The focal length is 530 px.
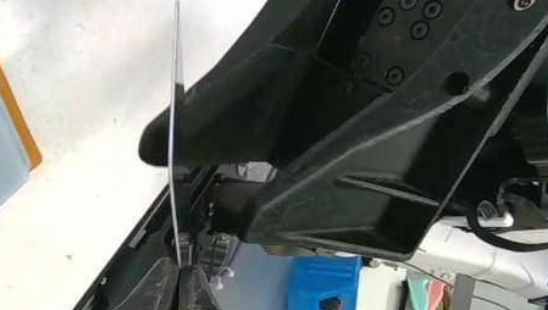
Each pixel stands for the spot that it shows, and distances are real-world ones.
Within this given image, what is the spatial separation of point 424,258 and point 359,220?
0.339 m

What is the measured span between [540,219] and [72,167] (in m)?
0.294

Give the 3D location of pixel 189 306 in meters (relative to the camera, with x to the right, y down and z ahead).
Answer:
(-0.017, 0.030, 0.102)

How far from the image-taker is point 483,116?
0.190 m

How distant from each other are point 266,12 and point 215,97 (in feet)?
0.141

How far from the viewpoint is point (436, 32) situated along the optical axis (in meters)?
0.203

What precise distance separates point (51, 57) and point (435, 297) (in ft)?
9.164

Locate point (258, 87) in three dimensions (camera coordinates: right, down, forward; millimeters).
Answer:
(-7, -25, 200)

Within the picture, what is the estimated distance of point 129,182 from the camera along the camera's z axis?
1.371 feet

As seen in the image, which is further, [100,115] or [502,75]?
[100,115]

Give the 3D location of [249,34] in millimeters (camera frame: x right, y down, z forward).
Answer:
(-10, -44, 202)

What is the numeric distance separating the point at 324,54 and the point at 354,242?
0.079 metres

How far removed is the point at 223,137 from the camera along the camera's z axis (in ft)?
0.646

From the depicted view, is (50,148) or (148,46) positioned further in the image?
(148,46)

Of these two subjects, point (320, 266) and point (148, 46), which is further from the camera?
point (320, 266)

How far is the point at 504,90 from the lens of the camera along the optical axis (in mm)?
187

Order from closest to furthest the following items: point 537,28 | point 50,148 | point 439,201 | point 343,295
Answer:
1. point 537,28
2. point 439,201
3. point 50,148
4. point 343,295

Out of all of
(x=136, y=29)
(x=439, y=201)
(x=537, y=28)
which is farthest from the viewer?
(x=136, y=29)

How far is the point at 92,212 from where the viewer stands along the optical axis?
14.59 inches

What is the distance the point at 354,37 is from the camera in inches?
8.64

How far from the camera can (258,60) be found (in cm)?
19.6

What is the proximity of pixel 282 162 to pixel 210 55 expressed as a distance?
34.3cm

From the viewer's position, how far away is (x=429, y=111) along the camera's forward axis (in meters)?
0.170
